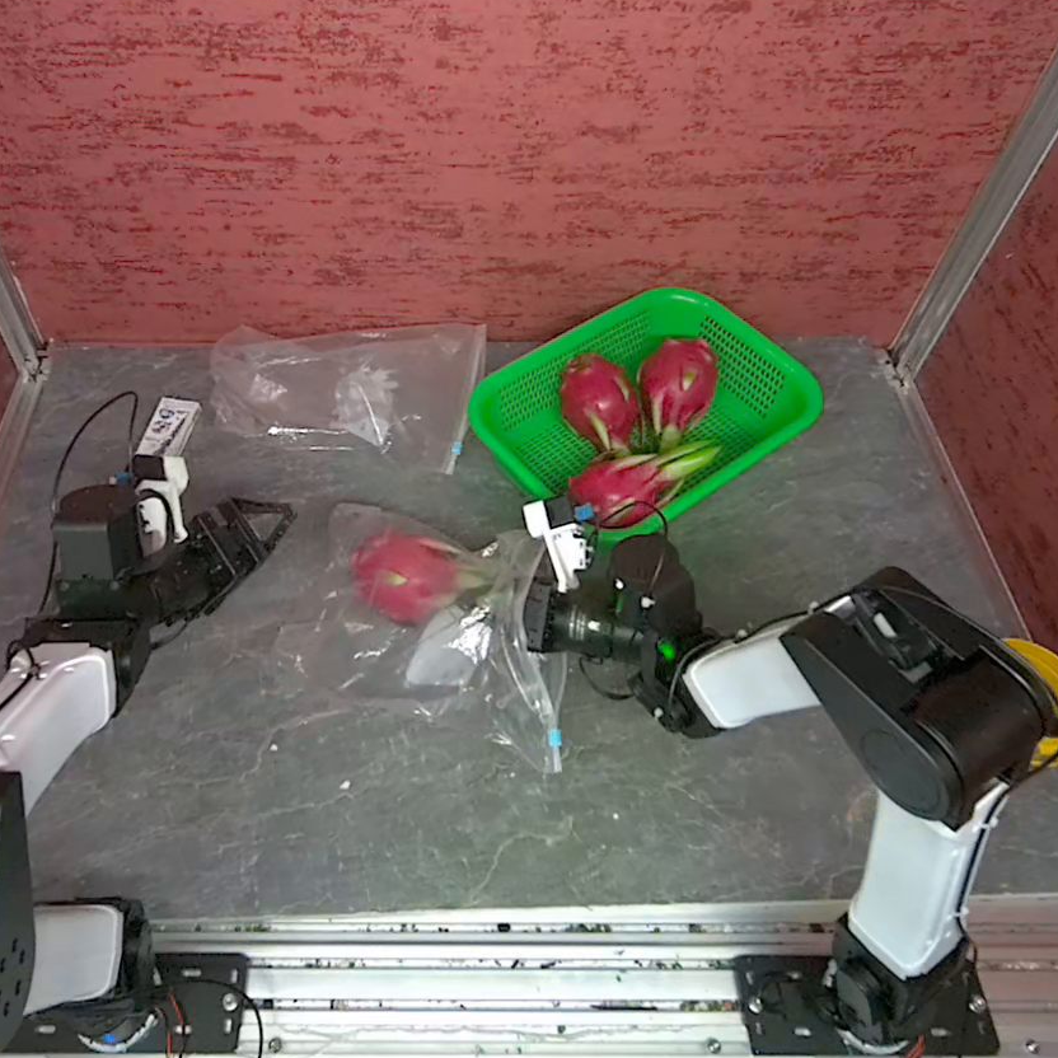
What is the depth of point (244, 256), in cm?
115.2
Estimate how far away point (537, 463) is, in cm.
110.6
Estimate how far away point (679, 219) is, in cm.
110.1
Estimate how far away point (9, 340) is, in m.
1.225
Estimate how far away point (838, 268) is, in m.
1.165
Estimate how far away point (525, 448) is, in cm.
112.4
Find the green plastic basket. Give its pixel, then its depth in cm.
(766, 394), 112.7 cm
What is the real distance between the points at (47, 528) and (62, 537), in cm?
41.0
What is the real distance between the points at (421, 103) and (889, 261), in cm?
62.8
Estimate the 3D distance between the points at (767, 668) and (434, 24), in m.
0.675
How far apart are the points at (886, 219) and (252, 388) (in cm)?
79.4
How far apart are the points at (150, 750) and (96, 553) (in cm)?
30.0
